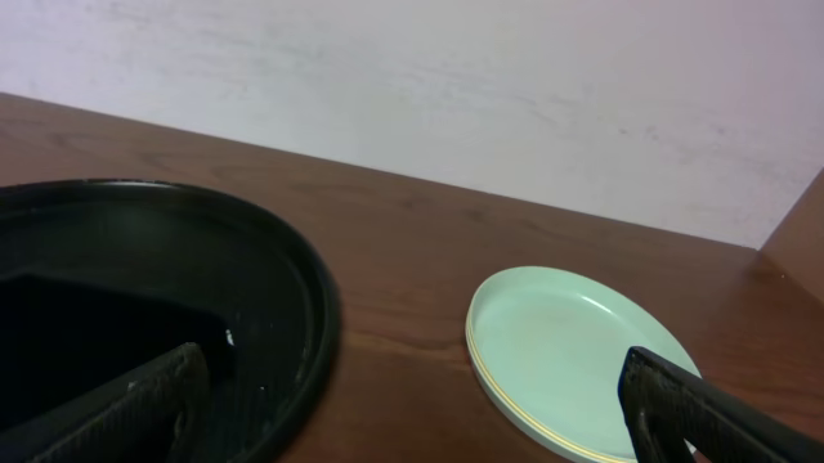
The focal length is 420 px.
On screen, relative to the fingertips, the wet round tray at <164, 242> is higher.
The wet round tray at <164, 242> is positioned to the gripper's left.
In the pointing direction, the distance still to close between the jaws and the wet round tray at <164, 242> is 10.3 in.
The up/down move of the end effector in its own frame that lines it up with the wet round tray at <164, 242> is 3.7 in down.
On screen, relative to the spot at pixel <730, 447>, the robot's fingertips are higher.
